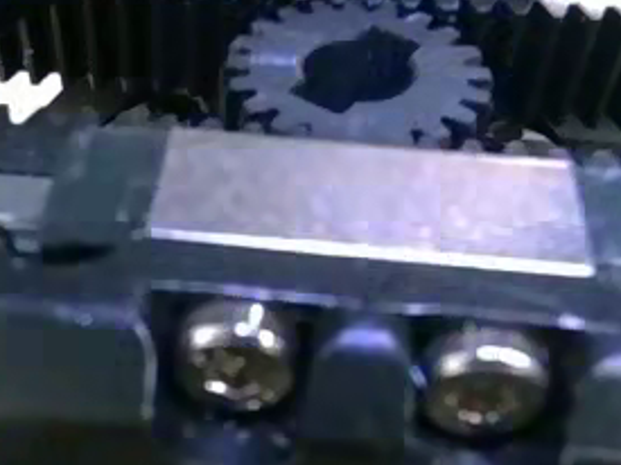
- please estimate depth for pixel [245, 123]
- Maybe 2 inches.
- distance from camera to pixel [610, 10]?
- About 2 inches.
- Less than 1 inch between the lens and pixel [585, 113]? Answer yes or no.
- No
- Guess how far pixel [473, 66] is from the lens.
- About 2 inches from the camera.
